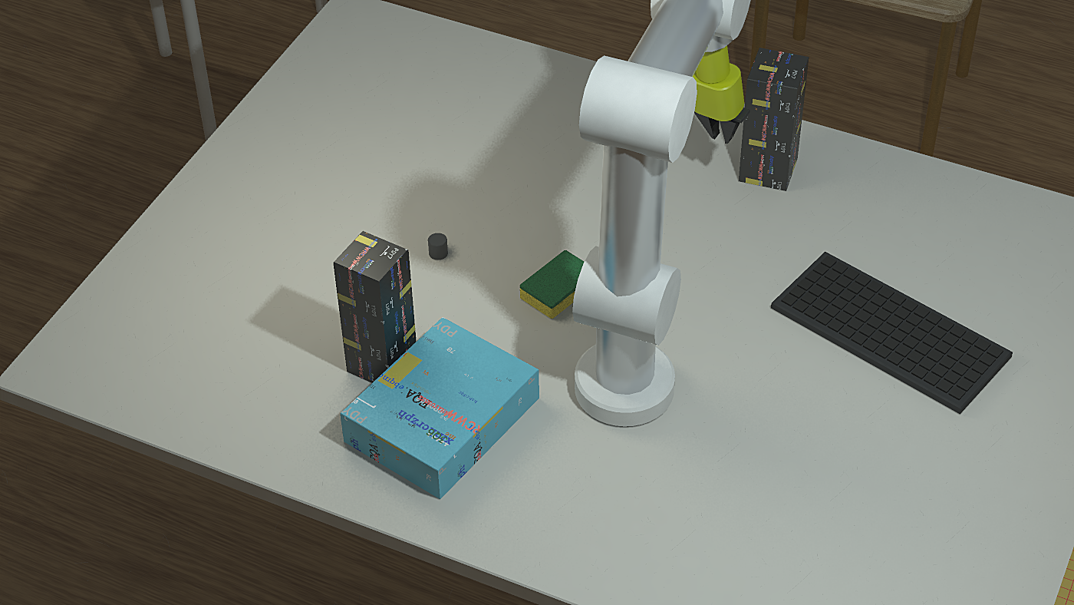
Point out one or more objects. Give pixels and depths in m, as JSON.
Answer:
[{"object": "keyboard", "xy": [892, 332], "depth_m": 2.605}, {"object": "cylinder", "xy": [437, 246], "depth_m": 2.712}]

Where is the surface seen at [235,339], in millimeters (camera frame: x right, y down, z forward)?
(-410, 51, 2631)

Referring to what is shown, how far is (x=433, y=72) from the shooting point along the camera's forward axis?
3.020 meters

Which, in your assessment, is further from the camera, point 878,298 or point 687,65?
point 878,298

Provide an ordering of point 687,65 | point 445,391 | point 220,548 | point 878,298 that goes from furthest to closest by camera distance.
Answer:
point 220,548
point 878,298
point 445,391
point 687,65

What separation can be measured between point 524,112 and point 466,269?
13.57 inches

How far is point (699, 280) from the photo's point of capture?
2.698 metres

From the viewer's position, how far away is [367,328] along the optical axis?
8.179 feet

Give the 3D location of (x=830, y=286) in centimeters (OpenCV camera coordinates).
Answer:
(40.4, -2.2, 266.6)

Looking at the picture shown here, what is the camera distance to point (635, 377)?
8.158 feet

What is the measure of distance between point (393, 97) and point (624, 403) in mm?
736

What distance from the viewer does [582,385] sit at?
2.520 metres

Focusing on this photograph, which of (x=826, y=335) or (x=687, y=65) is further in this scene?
(x=826, y=335)

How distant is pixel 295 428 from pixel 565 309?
41.0 centimetres

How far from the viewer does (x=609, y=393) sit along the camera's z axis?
250.9 centimetres

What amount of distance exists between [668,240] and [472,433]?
487mm

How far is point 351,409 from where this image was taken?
2465 mm

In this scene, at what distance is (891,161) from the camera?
286.3 centimetres
